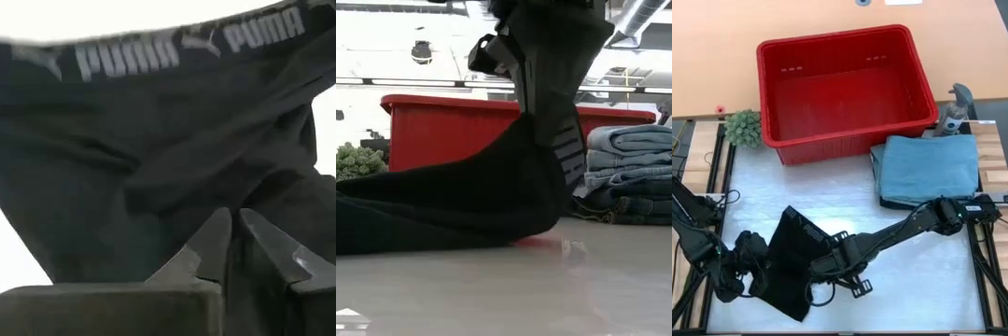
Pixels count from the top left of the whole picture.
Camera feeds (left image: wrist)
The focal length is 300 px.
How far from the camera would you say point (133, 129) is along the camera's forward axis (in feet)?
0.73

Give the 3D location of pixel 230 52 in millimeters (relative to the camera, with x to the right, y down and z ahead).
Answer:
(55, -100, 258)

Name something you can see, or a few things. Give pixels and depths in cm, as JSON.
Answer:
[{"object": "black cloth", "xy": [226, 195], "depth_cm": 21.4}, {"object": "grey PUMA waistband", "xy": [184, 51], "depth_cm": 25.0}]

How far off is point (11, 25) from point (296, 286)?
256mm

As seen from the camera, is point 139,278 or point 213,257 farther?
point 139,278

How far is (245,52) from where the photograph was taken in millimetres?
259

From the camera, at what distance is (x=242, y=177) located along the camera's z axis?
218mm

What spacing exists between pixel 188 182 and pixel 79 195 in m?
0.07

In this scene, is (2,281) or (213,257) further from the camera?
(2,281)

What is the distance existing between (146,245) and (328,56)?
232 millimetres

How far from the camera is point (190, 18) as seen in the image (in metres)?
0.26

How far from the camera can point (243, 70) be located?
0.25 meters

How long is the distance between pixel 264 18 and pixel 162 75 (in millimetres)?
116

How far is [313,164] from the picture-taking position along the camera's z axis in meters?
0.24

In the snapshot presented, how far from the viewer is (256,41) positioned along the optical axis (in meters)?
0.26

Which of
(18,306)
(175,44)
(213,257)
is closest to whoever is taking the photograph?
(18,306)

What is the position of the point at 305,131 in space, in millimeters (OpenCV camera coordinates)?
(119, -31, 249)

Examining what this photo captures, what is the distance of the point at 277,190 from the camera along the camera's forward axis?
22.0 centimetres
